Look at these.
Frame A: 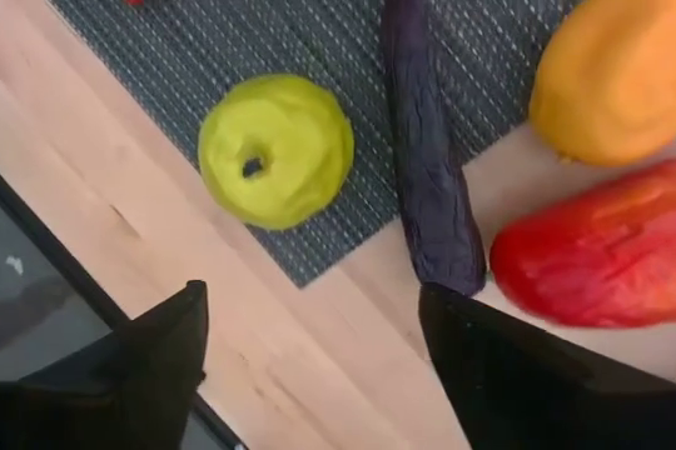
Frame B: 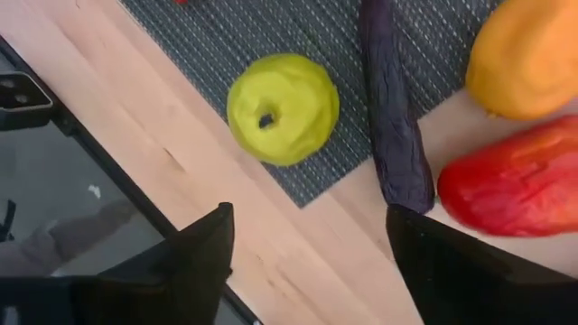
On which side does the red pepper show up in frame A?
right
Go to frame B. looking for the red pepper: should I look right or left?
right
